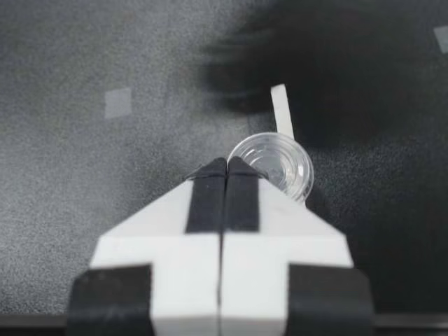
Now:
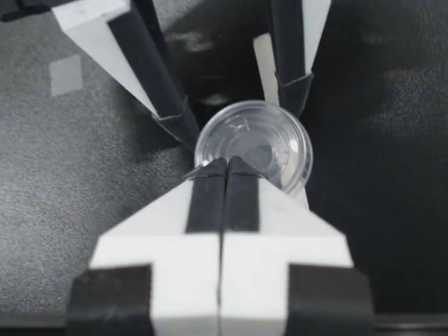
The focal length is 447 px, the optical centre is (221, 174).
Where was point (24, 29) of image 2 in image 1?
[86, 63]
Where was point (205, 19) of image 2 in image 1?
[236, 68]
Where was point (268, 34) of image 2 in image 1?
[283, 84]
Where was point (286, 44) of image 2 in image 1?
[303, 91]
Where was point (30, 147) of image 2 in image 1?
[83, 158]
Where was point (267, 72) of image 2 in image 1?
[280, 113]
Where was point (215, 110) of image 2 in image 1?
[238, 140]
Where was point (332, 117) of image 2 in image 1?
[332, 152]
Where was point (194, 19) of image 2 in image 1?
[226, 68]
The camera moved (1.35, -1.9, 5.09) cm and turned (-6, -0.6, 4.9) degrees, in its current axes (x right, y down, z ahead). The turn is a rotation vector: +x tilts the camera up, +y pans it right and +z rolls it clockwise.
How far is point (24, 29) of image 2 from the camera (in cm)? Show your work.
In image 1: (86, 63)
Lens distortion: small
With the camera's turn undone = (86, 63) rotated by (6, 0.6, -4.9) degrees = (76, 25)
Parallax in x = 76 - 24 = 52 px
Pixels from centre = 76 - 221 = -145 px
Depth = (focal length * move right - pixels from centre * move ahead) / parallax = (447 * 1.35 - (-145) * 5.09) / 52 = (603.45 - (-738.05)) / 52 = 1341.5 / 52 = 25.8 cm
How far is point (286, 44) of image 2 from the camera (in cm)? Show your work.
In image 1: (303, 91)
Lens distortion: small
With the camera's turn undone = (303, 91) rotated by (6, 0.6, -4.9) degrees = (300, 34)
Parallax in x = 300 - 286 = 14 px
Pixels from centre = 300 - 221 = 79 px
Depth = (focal length * move right - pixels from centre * move ahead) / parallax = (447 * 1.35 - 79 * 5.09) / 14 = (603.45 - 402.11) / 14 = 201.34 / 14 = 14.4 cm
